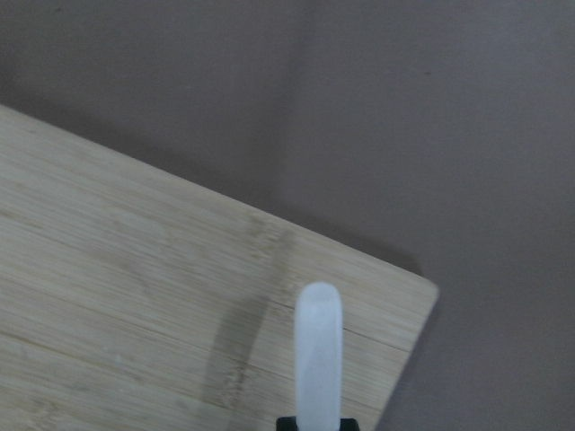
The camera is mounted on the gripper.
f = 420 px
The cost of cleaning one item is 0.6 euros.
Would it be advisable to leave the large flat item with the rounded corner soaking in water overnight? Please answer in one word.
No
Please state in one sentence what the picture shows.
The picture shows a light wooden board with a rounded corner on a plain grey-brown surface, with a narrow, white, round-ended object in front of it.
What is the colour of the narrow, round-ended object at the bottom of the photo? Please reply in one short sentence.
The object is white.
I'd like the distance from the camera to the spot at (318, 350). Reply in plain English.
I'd say 5.8in.
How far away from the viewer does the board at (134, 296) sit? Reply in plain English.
Somewhere near 7.0in.
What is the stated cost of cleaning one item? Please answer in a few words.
0.6 euros
